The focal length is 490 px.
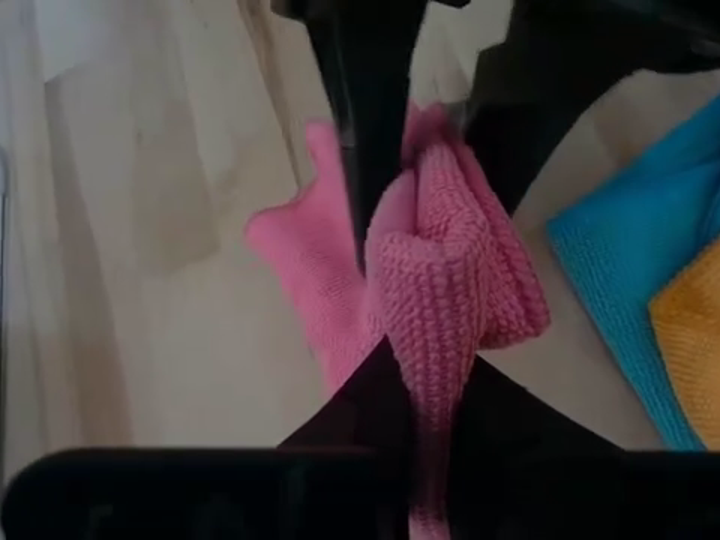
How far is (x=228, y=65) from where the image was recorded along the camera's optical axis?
268 millimetres

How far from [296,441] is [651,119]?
0.207m

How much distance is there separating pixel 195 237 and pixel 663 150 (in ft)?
0.706

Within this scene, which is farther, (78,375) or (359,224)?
(78,375)

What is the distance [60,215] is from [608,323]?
0.283m

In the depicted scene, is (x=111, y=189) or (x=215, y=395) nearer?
(x=215, y=395)

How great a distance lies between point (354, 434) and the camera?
0.203ft

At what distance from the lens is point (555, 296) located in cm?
19.3

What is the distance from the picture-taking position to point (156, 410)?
0.762 feet

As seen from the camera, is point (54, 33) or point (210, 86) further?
point (54, 33)

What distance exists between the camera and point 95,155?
28.0cm

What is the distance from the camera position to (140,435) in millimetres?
232

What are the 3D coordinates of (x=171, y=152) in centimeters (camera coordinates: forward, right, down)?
(26.5, -10.1, -6.3)

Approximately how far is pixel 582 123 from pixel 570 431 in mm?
181

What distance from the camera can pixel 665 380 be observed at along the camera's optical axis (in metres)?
0.164

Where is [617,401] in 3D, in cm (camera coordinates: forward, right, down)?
(17.8, 9.7, 5.0)

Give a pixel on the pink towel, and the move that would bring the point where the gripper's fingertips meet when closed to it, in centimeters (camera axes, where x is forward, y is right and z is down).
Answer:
(414, 353), offset (-3.7, -0.7, -0.8)

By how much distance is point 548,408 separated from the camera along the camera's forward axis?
6.9 centimetres
